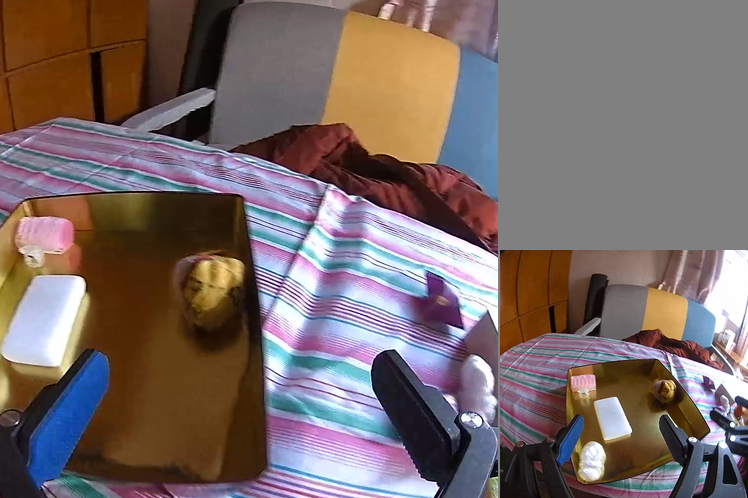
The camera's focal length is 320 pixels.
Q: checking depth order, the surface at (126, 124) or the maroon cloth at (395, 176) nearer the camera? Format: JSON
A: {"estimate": "maroon cloth at (395, 176)"}
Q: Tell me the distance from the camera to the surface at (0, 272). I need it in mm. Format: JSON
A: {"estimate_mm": 270}
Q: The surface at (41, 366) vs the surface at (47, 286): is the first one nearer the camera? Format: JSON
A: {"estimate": true}
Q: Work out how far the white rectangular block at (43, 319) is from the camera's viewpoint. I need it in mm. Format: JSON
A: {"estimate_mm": 226}
